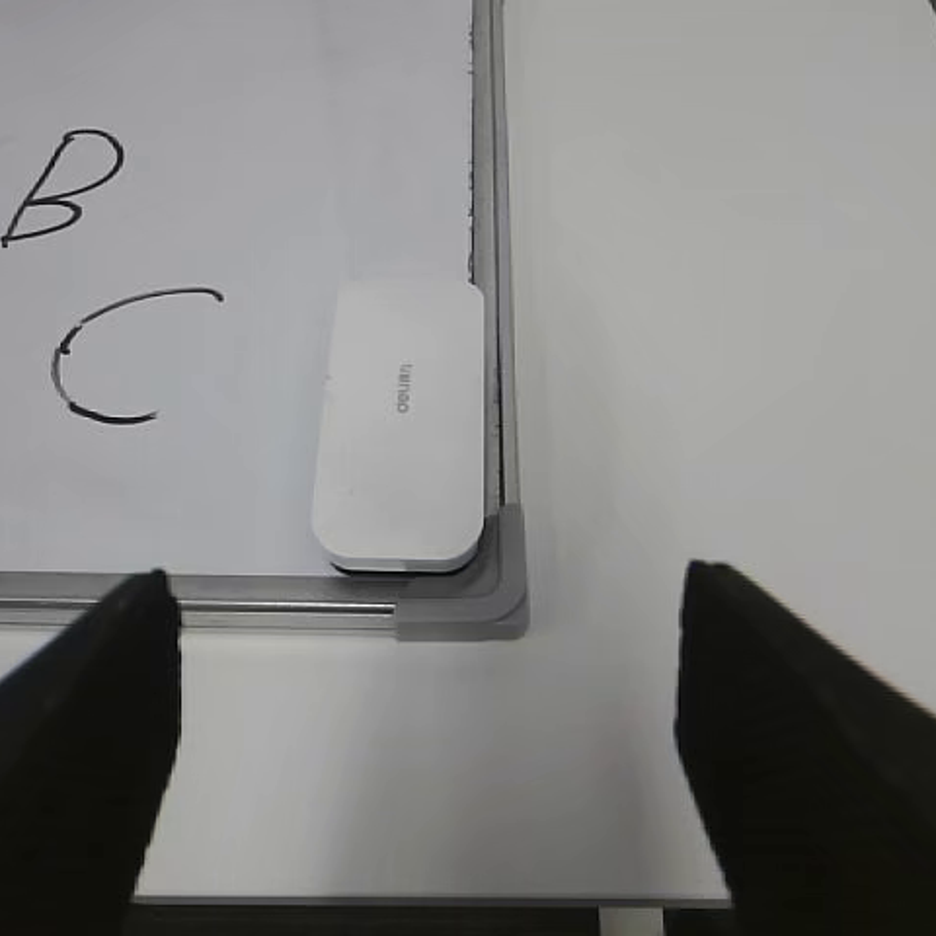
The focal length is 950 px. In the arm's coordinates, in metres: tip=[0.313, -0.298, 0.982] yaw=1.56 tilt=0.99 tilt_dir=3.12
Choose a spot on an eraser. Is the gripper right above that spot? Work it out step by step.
Eraser: pixel (402, 424)
Going straight down, the gripper lands at: (411, 873)
Error right in the picture ~ -0.002 m
Error up in the picture ~ 0.148 m
Picture right, in the arm's axes = (cos(yaw), sin(yaw)) = (cos(1.56), sin(1.56)) = (0.011, 1.000)
Picture up, in the arm's axes = (-sin(yaw), cos(yaw)) = (-1.000, 0.011)
Move = error right * picture right + error up * picture up = -0.002 * (0.011, 1.000) + 0.148 * (-1.000, 0.011) = (-0.148, 0.000) m
Target = tip + move = (0.313, -0.298) + (-0.148, 0.000) = (0.165, -0.298) m
Length of the move = sqrt((-0.148)**2 + 0.000**2) = 0.148 m
Lined up (within 0.02 m)? 0.148 >= 0.02, so no
